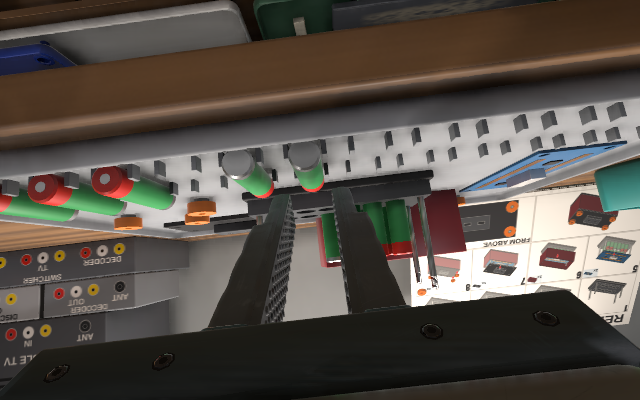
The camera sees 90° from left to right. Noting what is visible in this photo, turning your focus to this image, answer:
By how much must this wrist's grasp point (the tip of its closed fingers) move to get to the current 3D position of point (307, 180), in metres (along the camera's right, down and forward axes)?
(-0.004, -0.018, -0.005)

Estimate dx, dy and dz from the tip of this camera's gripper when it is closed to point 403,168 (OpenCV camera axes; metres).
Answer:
(0.076, -0.032, 0.067)

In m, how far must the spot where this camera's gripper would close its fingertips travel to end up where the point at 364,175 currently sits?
0.092

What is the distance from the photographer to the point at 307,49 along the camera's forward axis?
14.0 centimetres

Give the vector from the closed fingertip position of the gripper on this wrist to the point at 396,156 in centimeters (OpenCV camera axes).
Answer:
(6.1, -3.7, 2.9)

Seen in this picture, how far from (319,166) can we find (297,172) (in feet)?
0.044

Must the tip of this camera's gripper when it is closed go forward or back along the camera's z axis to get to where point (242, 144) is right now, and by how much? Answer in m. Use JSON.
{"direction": "back", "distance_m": 0.058}

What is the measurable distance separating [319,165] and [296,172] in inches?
0.57

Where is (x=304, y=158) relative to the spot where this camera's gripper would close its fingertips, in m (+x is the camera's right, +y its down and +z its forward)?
(-0.004, -0.028, -0.030)

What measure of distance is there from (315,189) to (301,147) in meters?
0.058

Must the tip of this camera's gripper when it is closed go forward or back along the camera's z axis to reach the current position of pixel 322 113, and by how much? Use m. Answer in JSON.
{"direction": "back", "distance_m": 0.057}

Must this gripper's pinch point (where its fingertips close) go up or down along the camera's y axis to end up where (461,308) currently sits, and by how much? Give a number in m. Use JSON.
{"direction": "down", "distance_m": 0.020}

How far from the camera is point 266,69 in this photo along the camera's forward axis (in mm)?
140

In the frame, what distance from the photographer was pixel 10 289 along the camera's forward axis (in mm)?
535

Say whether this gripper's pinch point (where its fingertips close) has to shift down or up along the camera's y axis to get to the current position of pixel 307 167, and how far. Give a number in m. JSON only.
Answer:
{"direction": "up", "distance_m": 0.023}

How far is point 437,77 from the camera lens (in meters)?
0.139

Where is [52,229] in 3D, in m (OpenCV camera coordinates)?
(-0.329, 0.036, 0.394)

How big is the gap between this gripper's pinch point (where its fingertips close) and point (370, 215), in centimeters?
10.6

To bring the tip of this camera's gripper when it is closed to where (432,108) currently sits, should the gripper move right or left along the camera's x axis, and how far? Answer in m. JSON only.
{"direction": "right", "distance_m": 0.056}

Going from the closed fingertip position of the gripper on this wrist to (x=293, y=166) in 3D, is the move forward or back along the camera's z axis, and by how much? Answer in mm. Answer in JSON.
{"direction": "back", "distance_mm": 29}
